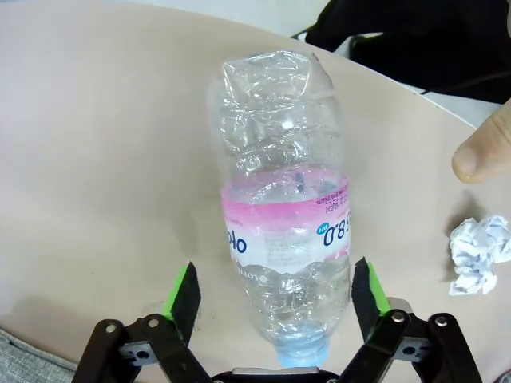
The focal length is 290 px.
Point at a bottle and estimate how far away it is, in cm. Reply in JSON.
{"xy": [279, 200], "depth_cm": 10.3}
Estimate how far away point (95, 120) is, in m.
0.133
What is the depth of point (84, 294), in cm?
16.4
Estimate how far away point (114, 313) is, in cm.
17.1
